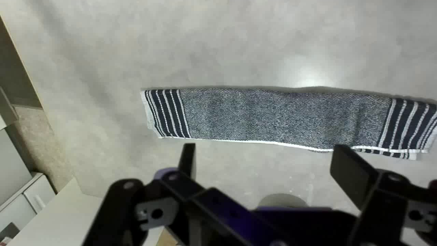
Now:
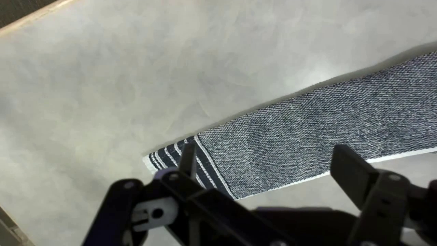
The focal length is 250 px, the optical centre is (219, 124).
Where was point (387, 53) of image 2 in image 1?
[303, 83]
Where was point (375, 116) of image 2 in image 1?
[283, 117]
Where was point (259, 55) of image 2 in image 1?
[230, 56]
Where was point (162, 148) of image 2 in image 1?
[155, 90]
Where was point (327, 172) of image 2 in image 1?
[250, 141]
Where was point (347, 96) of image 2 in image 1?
[271, 100]
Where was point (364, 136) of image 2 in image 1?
[275, 127]
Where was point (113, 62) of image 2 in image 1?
[140, 24]
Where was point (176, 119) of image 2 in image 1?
[169, 74]
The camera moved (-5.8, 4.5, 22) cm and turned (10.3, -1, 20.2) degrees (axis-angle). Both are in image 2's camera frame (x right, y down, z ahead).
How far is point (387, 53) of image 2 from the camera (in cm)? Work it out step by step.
Match in image 1: (303, 83)
Lens distortion: small
Without the rotation = (303, 83) rotated by (-10.3, 1, -20.2) degrees = (295, 101)
Shift in x = 295 - 387 = -92 px
Pixels from centre = 295 - 219 = 76 px
Depth = (focal length * move right - pixels from centre * move ahead) / shift = (250 * (-5.8) - 76 * 22) / (-92) = (-1450 - 1672) / (-92) = -3122 / (-92) = 33.9 cm
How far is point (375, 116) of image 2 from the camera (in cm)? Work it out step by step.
Match in image 1: (283, 117)
Lens distortion: small
Without the rotation = (283, 117) rotated by (-10.3, 1, -20.2) degrees = (289, 139)
Shift in x = 289 - 375 = -86 px
Pixels from centre = 289 - 219 = 70 px
Depth = (focal length * move right - pixels from centre * move ahead) / shift = (250 * (-5.8) - 70 * 22) / (-86) = (-1450 - 1540) / (-86) = -2990 / (-86) = 34.8 cm
